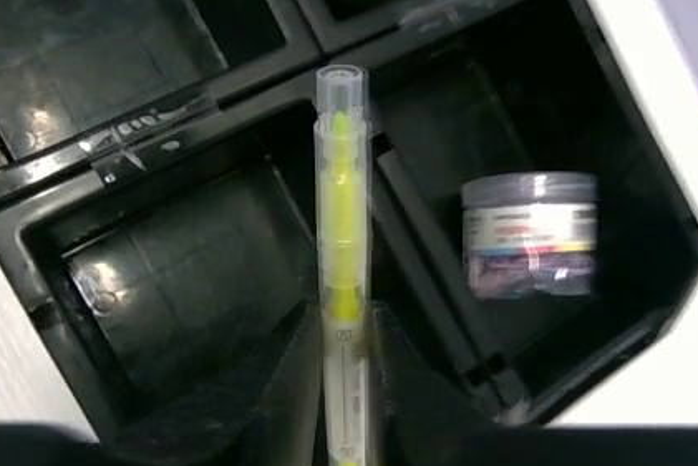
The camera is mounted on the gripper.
Operator: my fingertips and the black tray seen at <29, 251>: how far apart? I need it in cm.
Robot: 10.4 cm
